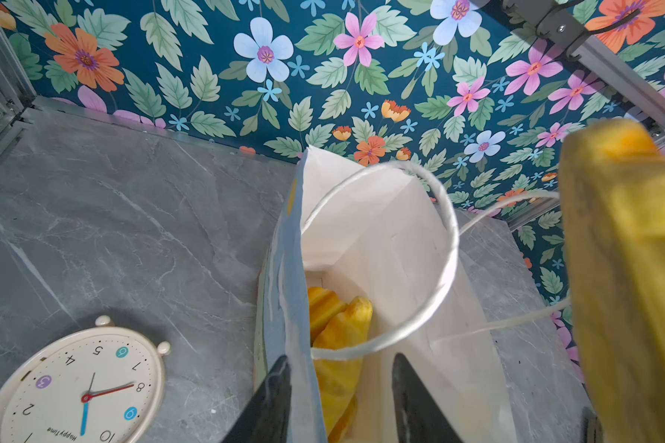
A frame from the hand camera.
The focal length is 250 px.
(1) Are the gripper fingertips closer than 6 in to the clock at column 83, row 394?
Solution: No
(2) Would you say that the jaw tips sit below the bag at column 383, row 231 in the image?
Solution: Yes
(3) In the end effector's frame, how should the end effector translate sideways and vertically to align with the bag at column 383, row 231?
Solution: 1.9 in right, 1.6 in down
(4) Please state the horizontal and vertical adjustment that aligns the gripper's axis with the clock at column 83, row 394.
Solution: 10.0 in left, 6.3 in down
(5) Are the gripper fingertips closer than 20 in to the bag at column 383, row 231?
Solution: Yes
